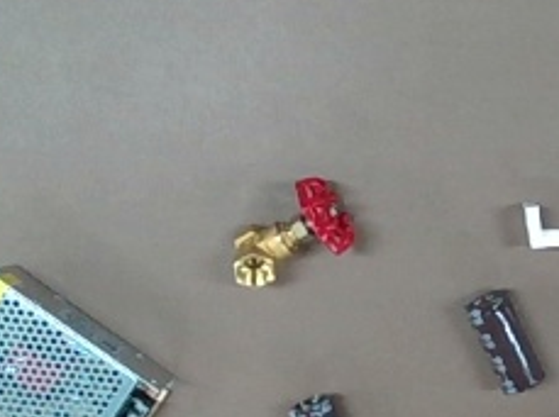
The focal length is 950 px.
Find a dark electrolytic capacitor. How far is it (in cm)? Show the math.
Pixel: (494, 315)
Opposite edges: (485, 294), (525, 389)
Span in the image = sqrt((525 - 485)^2 + (389 - 294)^2) = 103 px
Real span: about 6.5 cm
Depth = focal length * real span / span in the image = 950 * 6.5 / 103 = 60.0 cm
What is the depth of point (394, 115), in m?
0.589
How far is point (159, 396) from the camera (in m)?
0.612
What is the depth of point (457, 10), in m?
0.575
